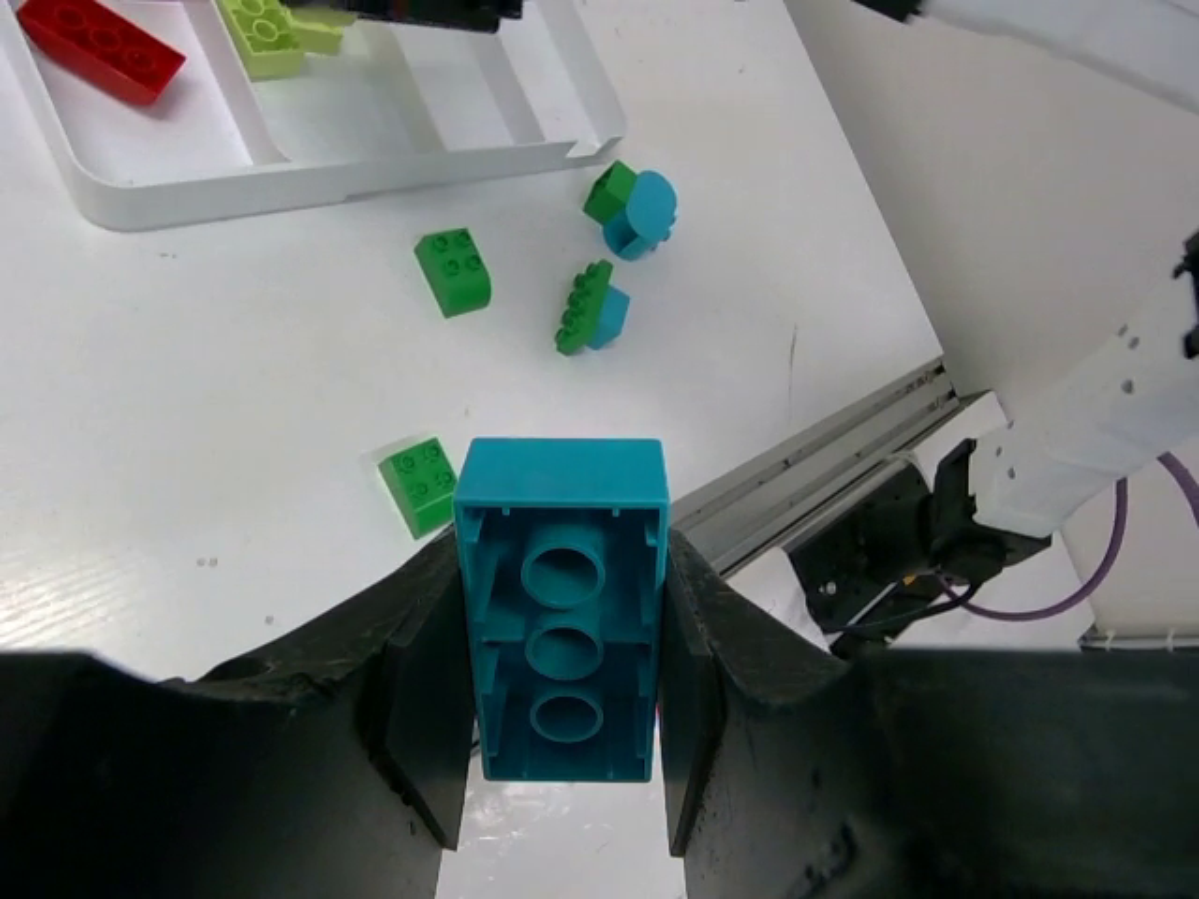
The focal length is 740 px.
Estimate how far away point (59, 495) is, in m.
0.33
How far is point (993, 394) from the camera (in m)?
0.79
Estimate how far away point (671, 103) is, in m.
0.63
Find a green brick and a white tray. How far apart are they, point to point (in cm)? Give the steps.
Green brick: pixel (452, 263), depth ~ 44.6 cm
White tray: pixel (414, 107), depth ~ 47.7 cm
Gap in the image plane ~ 11.4 cm
Depth gap = 47.7 - 44.6 = 3.1 cm
Distance = sqrt(gap in the image plane**2 + depth gap**2) = sqrt(11.4**2 + 3.1**2) = 11.8 cm
